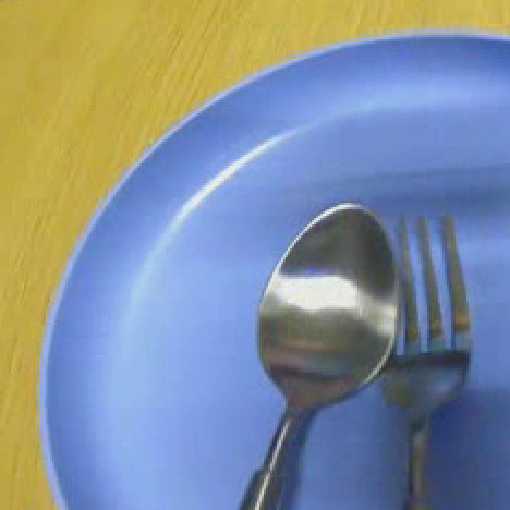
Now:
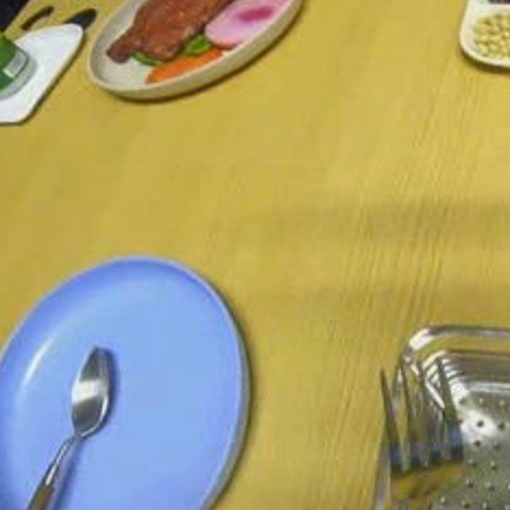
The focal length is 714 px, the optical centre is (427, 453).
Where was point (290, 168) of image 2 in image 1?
out of view
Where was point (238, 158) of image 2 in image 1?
out of view
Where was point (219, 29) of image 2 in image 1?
out of view
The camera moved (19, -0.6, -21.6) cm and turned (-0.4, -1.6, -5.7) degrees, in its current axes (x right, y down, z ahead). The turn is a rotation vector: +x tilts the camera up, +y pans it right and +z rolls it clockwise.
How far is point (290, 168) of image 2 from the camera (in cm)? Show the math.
Same point in image 1: out of view, so can't triangulate
Depth by eye: about 42.6 cm
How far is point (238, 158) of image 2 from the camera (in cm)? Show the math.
Same point in image 1: out of view, so can't triangulate
Depth by eye: about 43.9 cm
